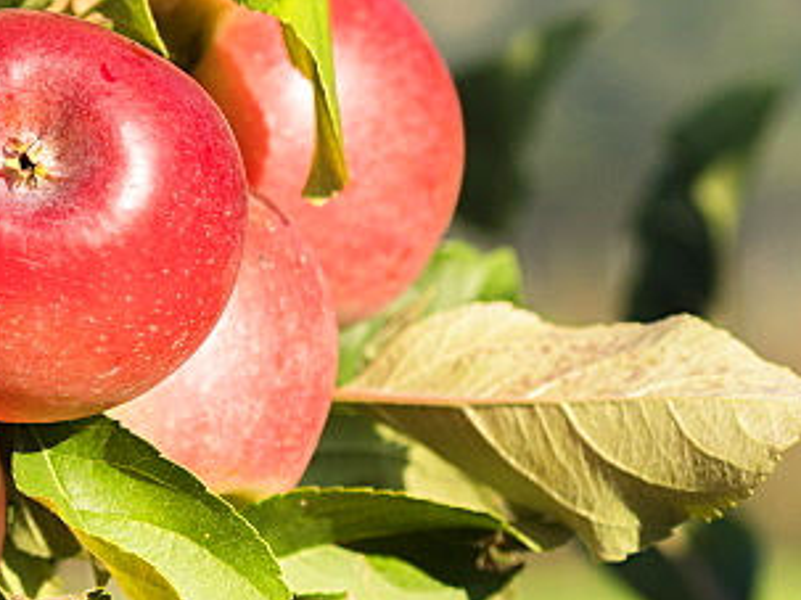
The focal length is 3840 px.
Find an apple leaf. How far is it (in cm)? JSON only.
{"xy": [593, 413], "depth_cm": 66.3}
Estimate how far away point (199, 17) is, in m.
0.698
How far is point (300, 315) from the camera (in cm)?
66.1
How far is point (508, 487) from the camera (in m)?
0.690
